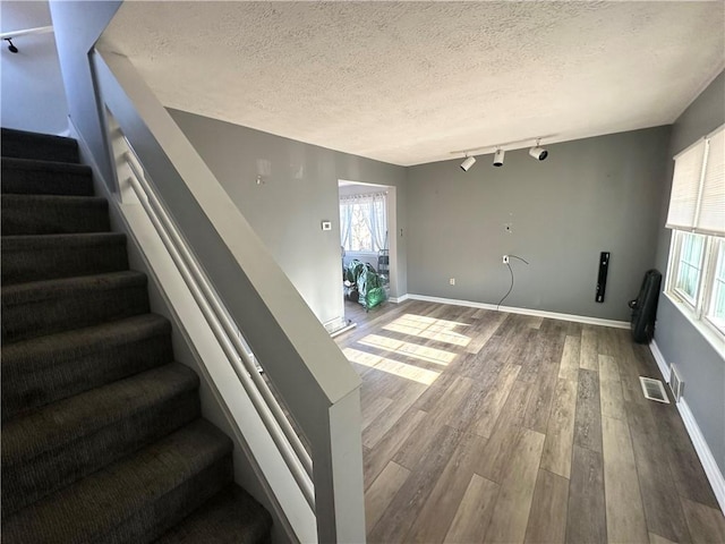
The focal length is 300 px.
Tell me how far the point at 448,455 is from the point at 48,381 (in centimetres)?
202

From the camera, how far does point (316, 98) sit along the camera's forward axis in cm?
221

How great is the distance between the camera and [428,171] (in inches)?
197

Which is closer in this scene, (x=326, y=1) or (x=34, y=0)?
(x=326, y=1)

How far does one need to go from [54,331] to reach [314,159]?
2.96 m

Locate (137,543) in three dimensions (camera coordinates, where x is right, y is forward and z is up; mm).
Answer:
(-663, 875, -799)

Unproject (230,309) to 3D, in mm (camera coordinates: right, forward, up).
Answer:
(-362, 815, -104)

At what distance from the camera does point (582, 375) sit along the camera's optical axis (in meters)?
2.78

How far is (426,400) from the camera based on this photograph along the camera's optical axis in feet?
8.09

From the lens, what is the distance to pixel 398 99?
88.5 inches

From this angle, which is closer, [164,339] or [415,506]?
[164,339]

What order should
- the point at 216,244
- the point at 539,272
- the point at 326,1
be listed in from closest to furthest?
the point at 216,244 < the point at 326,1 < the point at 539,272

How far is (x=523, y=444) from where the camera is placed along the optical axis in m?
1.97

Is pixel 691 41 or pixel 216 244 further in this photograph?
pixel 691 41

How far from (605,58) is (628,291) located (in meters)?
3.13

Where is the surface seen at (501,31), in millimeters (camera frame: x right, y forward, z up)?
(683, 1462, 1184)

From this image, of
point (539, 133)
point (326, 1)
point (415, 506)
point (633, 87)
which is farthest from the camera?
point (539, 133)

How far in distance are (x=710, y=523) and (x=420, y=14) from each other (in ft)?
9.11

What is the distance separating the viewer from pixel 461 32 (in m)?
1.46

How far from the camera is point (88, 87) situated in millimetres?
1491

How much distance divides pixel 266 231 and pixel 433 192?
10.0 ft

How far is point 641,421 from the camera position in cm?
216

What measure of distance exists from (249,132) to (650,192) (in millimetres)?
4495
